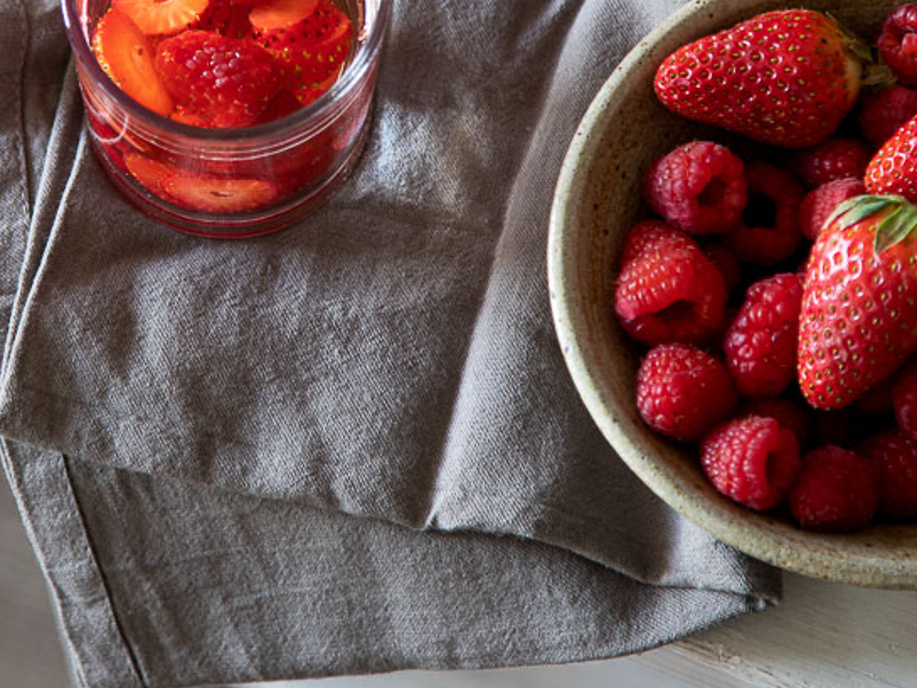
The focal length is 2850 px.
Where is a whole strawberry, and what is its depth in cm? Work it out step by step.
Pixel: (769, 78)
Edges: (653, 83), (884, 71)
Apparent span = sqrt((884 - 653)^2 + (83 - 71)^2) = 231 px
Actual span: about 5.1 cm
Distance = focal length * actual span / apparent span = 2850 * 5.1 / 231 = 62.9 cm
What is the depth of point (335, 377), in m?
0.67
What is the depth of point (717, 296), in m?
0.63
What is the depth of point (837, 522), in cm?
61.0
